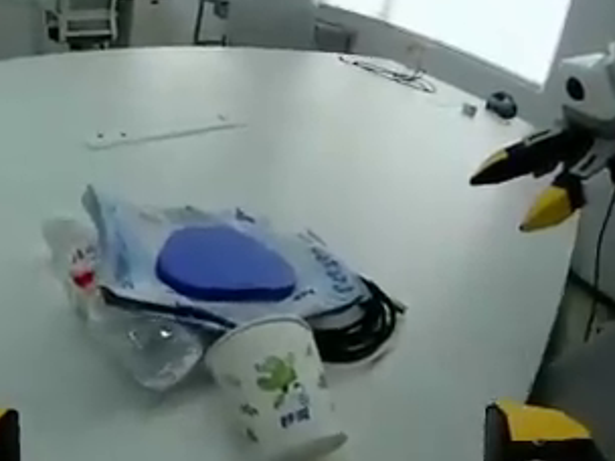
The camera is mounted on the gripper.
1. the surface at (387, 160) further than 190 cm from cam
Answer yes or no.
no
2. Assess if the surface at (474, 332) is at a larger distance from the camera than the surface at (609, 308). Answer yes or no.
no
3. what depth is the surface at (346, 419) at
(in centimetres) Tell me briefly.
28 cm.
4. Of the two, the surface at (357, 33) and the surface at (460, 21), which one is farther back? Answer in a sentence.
The surface at (357, 33) is further.
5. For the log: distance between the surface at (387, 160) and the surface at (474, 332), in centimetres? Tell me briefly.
Just about 42 cm.
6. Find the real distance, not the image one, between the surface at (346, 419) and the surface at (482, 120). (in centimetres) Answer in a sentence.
It's about 138 cm.
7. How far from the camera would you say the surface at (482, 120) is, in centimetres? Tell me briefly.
Maybe 140 cm.
